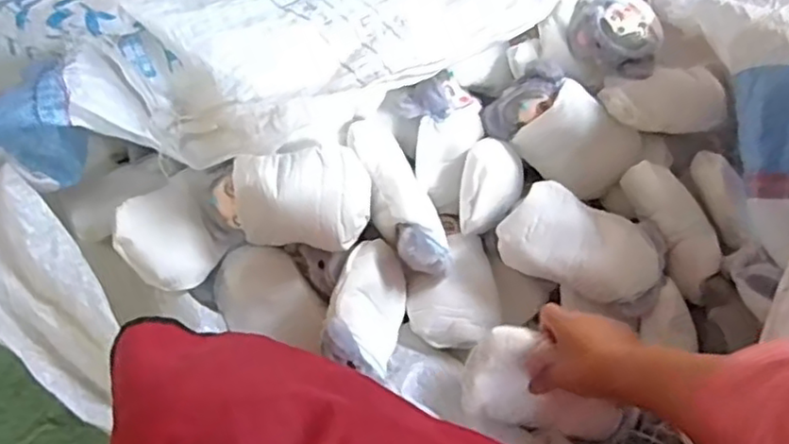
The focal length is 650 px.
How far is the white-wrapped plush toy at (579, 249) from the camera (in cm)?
74.4
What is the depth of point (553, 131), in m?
0.75
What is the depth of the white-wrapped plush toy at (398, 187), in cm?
74.0
